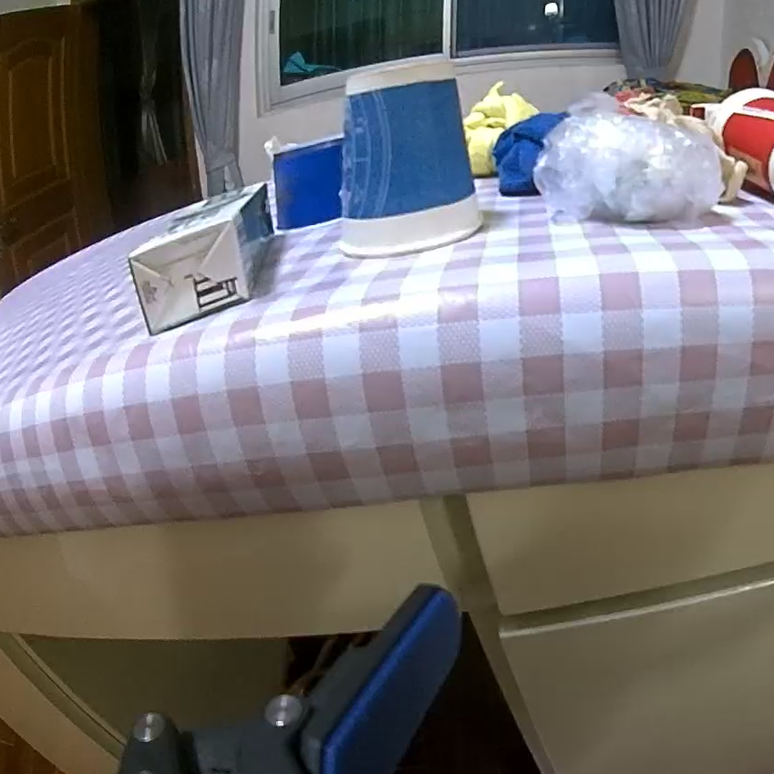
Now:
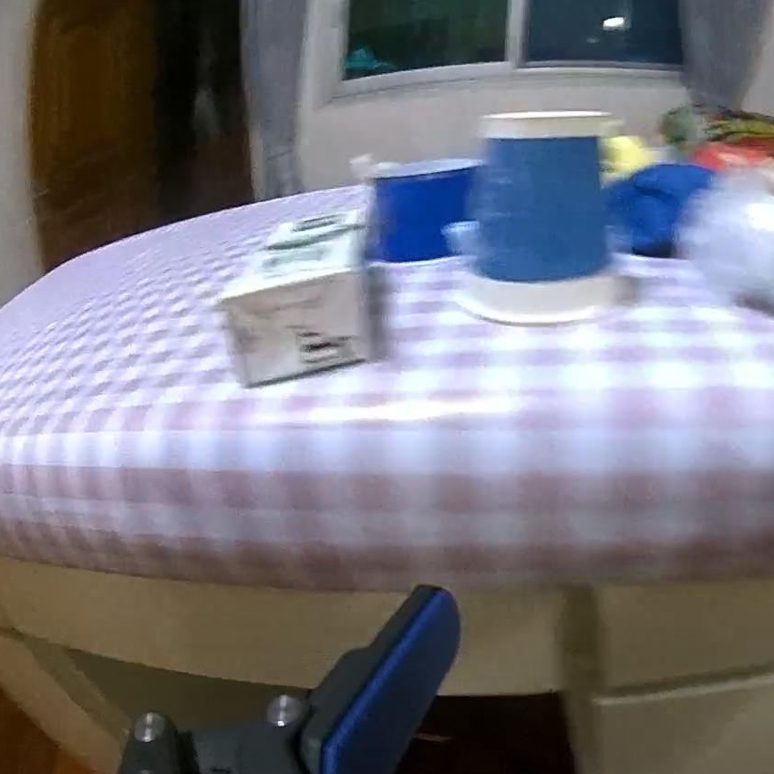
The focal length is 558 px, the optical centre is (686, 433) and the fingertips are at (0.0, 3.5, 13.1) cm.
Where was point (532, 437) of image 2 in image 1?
[373, 338]
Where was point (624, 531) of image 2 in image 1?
[467, 426]
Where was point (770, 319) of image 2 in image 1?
[616, 228]
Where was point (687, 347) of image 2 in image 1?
[522, 253]
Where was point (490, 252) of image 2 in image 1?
[357, 194]
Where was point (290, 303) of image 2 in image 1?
[184, 255]
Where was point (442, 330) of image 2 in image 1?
[318, 270]
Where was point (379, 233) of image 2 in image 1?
[279, 204]
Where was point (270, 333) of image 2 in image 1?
[168, 284]
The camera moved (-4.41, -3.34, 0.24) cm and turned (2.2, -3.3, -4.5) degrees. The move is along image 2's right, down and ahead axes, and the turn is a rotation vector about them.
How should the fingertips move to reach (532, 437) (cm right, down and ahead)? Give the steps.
Same point in image 1: (373, 338)
Lens distortion: too large to triangulate
Depth ≈ 16.5 cm
Right of the camera = (x - centre x) · depth / focal length = (532 - 686) · 16.5 / 558 = -4.6 cm
Down from the camera = (y - centre y) · depth / focal length = (437 - 433) · 16.5 / 558 = 0.1 cm
From the fingertips = (right, down, depth) - fingertips = (-4.6, 0.1, 16.5) - (0.0, 3.5, 13.1) = (-4.6, -3.4, 3.4) cm
Between the fingers? no
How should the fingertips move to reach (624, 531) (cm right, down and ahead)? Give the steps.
Same point in image 1: (467, 426)
Lens distortion: too large to triangulate
Depth ≈ 18.3 cm
Right of the camera = (x - centre x) · depth / focal length = (624 - 686) · 18.3 / 558 = -2.0 cm
Down from the camera = (y - centre y) · depth / focal length = (531 - 433) · 18.3 / 558 = 3.2 cm
From the fingertips = (right, down, depth) - fingertips = (-2.0, 3.2, 18.3) - (0.0, 3.5, 13.1) = (-2.0, -0.3, 5.2) cm
Between the fingers? no
